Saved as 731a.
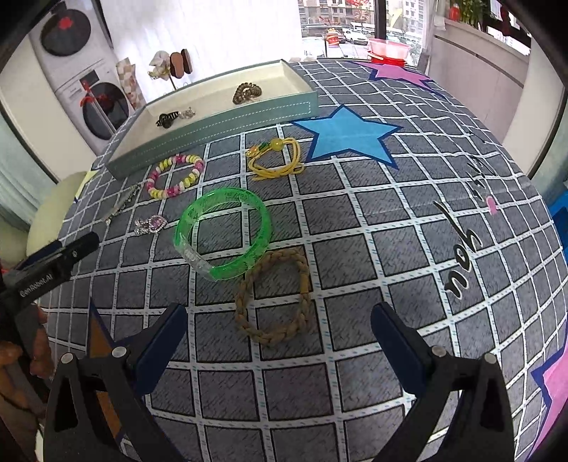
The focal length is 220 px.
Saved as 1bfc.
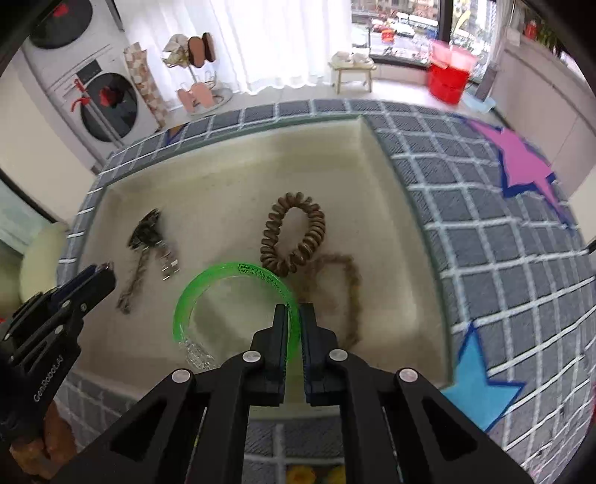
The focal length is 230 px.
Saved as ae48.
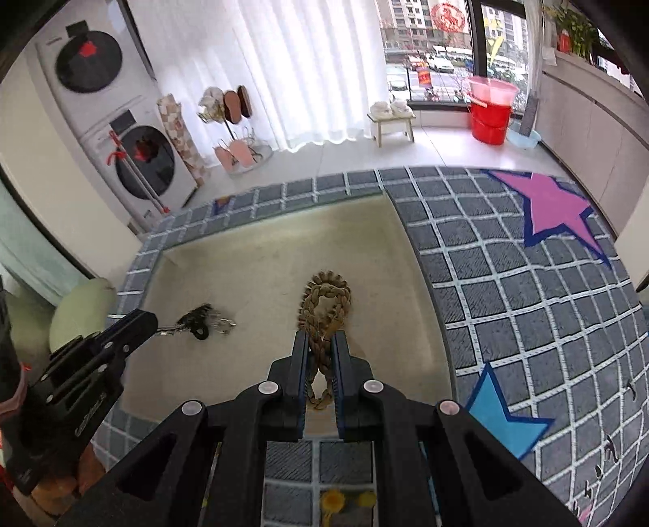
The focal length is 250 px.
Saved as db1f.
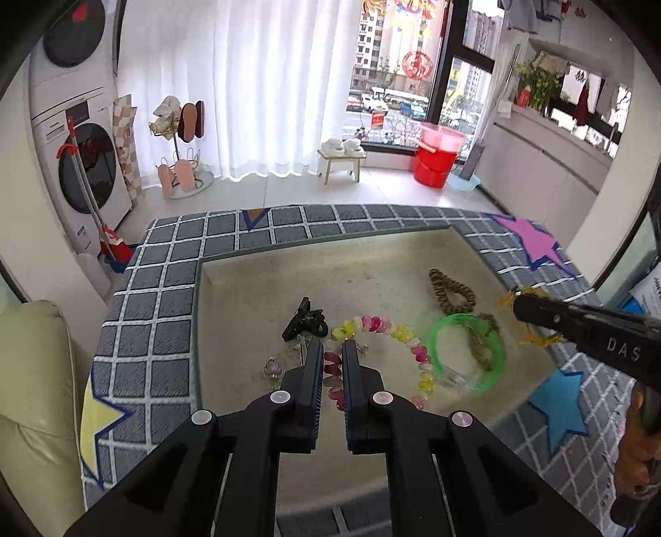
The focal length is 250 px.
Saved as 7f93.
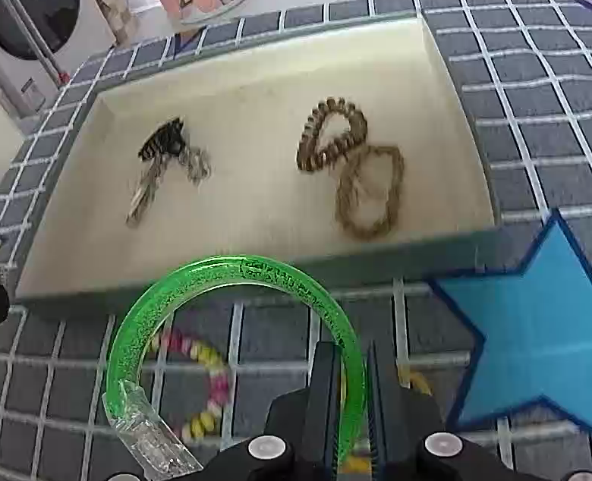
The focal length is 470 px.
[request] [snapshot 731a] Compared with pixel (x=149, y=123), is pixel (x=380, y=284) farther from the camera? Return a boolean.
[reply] false
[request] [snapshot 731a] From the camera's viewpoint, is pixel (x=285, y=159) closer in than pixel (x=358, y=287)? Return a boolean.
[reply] false
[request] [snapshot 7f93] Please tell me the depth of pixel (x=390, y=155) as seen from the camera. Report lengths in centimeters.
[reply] Pixel (x=390, y=155) sits about 27.9 centimeters away.
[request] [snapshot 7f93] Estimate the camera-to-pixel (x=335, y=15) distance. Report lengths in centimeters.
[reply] Its depth is about 40.0 centimeters.
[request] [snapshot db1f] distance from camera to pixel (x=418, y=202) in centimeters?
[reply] The depth is 155.6 centimeters.
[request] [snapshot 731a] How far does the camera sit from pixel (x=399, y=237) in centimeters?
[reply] That's 14.0 centimeters.
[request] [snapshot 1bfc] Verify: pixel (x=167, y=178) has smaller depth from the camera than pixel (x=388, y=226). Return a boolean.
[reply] false
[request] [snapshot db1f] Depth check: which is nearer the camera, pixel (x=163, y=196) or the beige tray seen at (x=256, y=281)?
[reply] Closer: the beige tray seen at (x=256, y=281)
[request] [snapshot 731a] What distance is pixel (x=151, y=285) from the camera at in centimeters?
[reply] Roughly 15.2 centimeters.
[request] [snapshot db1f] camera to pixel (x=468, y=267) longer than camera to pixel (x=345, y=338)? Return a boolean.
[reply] true
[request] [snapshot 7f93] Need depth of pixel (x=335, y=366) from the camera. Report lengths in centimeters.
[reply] Close to 10.7 centimeters.
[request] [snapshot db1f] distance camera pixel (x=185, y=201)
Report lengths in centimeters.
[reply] Roughly 135.9 centimeters from the viewpoint.
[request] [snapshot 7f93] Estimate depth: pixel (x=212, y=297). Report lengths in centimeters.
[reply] I'd say 25.9 centimeters.
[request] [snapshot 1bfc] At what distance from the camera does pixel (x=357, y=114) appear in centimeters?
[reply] 16.9 centimeters from the camera.
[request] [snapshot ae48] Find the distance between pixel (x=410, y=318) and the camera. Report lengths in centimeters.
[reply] About 18.9 centimeters.
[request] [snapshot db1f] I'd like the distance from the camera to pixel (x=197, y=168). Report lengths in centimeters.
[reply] Roughly 146.3 centimeters from the viewpoint.
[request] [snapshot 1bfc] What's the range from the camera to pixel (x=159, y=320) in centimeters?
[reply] Approximately 14.7 centimeters.
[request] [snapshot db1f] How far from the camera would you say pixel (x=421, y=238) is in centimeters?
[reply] Maybe 28.1 centimeters.
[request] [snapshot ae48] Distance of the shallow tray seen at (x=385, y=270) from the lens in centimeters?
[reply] I'd estimate 22.1 centimeters.
